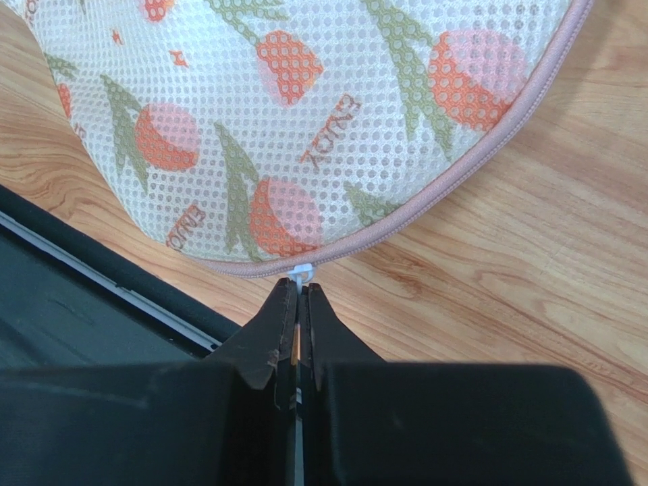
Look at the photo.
camera depth of the spot at 213,222	14.1 cm.
depth difference (the spot at 77,234 farther than the spot at 410,266)	4.9 cm.
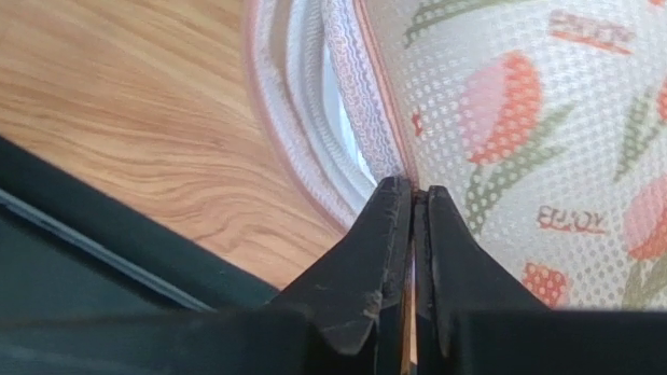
camera depth of the spot at 543,116	17.3 cm.
depth difference (the spot at 264,258 farther than the spot at 591,232)	10.0 cm.
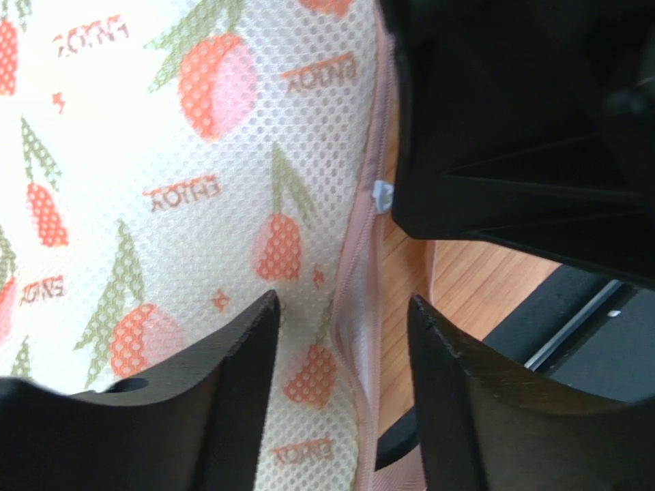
camera depth of the spot at 449,297	18.0 cm.
depth difference (the spot at 291,371 farther than the spot at 520,234)	4.5 cm.
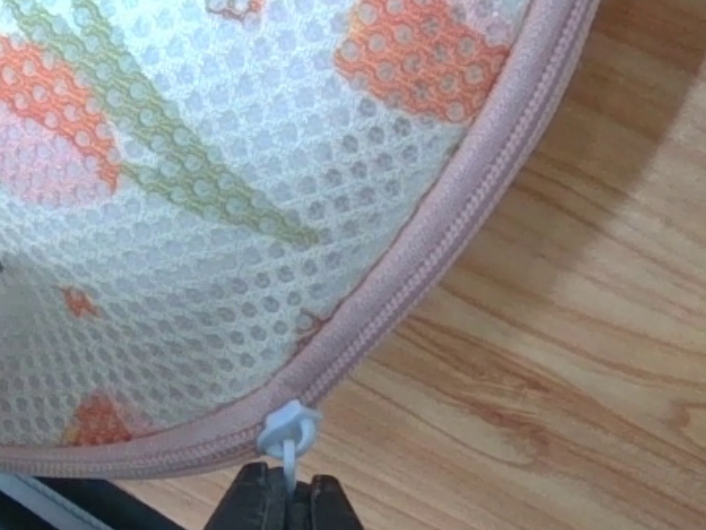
camera depth of the spot at 648,306	16.3 cm.
